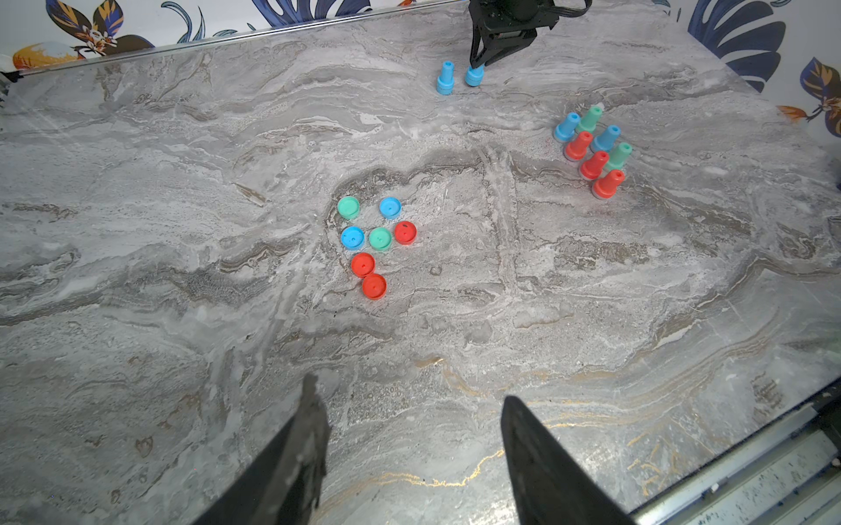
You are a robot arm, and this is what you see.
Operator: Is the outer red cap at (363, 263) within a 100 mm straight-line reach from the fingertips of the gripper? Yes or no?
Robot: no
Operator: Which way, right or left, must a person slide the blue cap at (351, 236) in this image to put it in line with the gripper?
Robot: right
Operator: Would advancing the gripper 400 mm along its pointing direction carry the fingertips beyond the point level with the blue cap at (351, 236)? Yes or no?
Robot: yes
